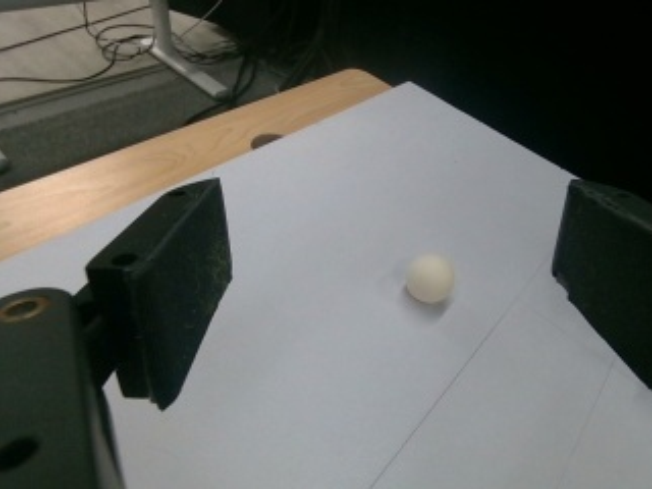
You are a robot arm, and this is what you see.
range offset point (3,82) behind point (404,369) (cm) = 138.7
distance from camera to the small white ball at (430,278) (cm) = 34.4
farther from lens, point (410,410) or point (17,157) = point (17,157)
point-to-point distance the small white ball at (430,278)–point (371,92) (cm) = 40.2
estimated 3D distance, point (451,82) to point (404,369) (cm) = 124.9
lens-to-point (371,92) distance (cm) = 65.6
